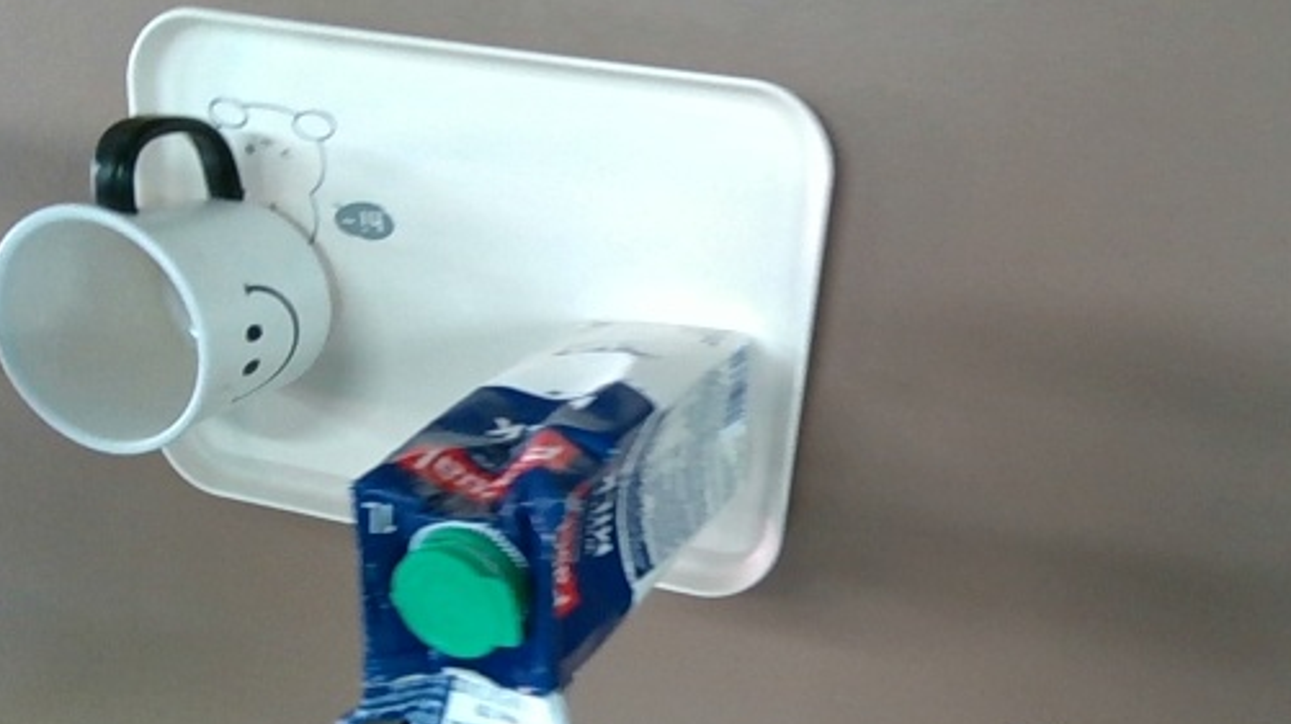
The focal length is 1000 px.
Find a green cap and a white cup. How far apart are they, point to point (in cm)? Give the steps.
Green cap: pixel (459, 586), depth ≈ 24.5 cm
White cup: pixel (135, 323), depth ≈ 44.1 cm
Gap in the image plane ≈ 22.4 cm
Depth gap = 44.1 - 24.5 = 19.6 cm
Straight-line distance = √(gap in the image plane² + depth gap²) = √(22.4² + 19.6²) = 29.8 cm
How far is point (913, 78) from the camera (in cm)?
38.2
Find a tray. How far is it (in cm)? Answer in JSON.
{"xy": [488, 194], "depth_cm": 42.6}
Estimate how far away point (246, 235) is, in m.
0.415
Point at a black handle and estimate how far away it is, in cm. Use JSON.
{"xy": [122, 140], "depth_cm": 37.3}
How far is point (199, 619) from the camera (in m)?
0.519
